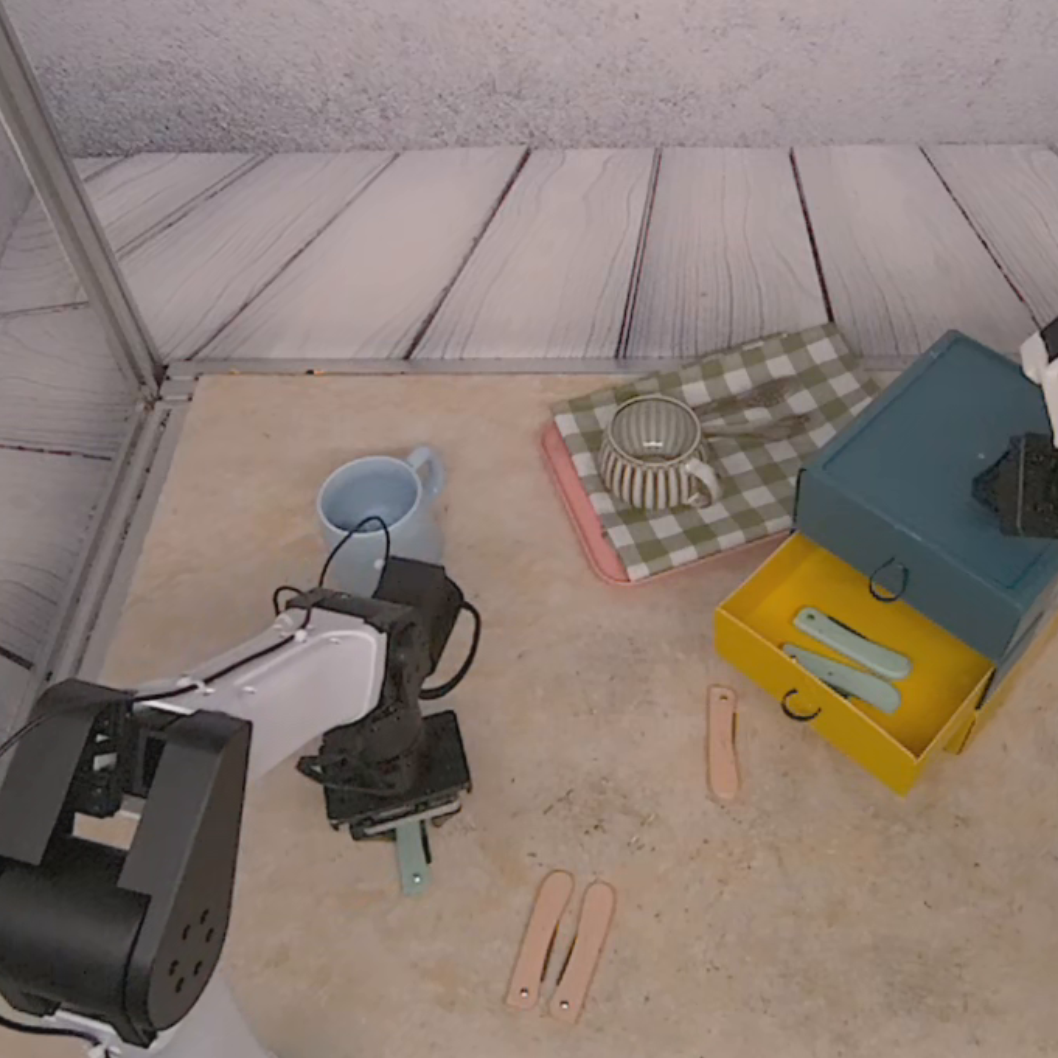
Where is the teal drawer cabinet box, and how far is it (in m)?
(932, 541), 0.812 m
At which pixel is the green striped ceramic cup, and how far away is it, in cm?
(651, 460), 106.0 cm
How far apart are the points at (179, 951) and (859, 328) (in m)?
0.938
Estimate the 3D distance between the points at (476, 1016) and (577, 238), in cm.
69.1
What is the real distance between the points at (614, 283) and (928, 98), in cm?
35.1
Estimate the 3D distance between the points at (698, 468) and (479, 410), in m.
0.268
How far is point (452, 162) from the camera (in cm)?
109.5
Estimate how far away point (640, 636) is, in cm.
102.2
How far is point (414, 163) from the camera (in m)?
1.090
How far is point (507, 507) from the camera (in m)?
1.119
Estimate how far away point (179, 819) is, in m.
0.478
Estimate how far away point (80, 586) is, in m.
1.117
